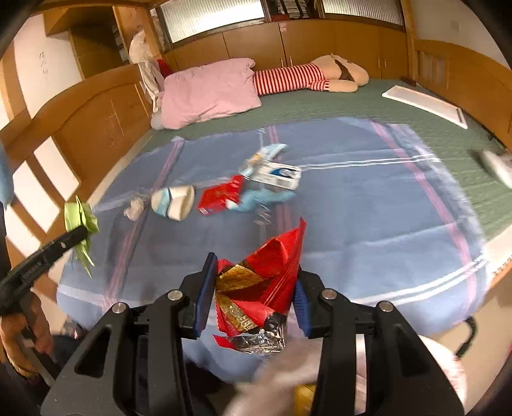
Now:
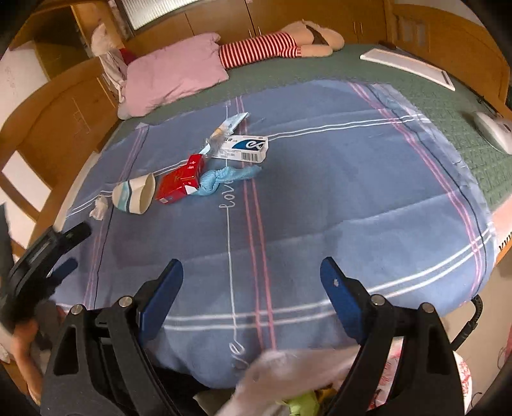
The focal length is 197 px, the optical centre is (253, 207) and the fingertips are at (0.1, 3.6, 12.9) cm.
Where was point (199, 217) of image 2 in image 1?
[236, 230]
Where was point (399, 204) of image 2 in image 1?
[406, 231]
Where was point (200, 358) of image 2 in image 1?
[225, 352]
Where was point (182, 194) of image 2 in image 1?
[223, 208]
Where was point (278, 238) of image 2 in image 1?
[304, 252]
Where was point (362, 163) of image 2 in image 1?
[378, 196]
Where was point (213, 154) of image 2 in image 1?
[252, 176]
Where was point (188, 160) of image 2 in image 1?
[232, 179]
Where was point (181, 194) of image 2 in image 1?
[222, 208]
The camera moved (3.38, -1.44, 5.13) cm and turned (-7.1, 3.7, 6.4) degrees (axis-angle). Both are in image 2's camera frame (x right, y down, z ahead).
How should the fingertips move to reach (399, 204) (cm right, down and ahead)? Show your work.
Match in image 1: (406, 231)
Lens distortion: too large to triangulate
Estimated depth ≈ 22.4 cm
Right of the camera ≈ 20.6 cm
Down from the camera ≈ -0.4 cm
Offset = (right, down, depth) - fingertips = (20.6, -0.4, 22.4) - (0.1, 3.6, 12.9) = (20.5, -4.0, 9.5) cm
Between the fingers? no
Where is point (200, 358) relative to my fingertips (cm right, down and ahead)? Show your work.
Match in image 1: (225, 352)
Lens distortion: too large to triangulate
Estimated depth ≈ 17.7 cm
Right of the camera ≈ -6.4 cm
Down from the camera ≈ 18.0 cm
Offset = (right, down, depth) - fingertips = (-6.4, 18.0, 17.7) - (0.1, 3.6, 12.9) = (-6.5, 14.4, 4.8) cm
Between the fingers? no
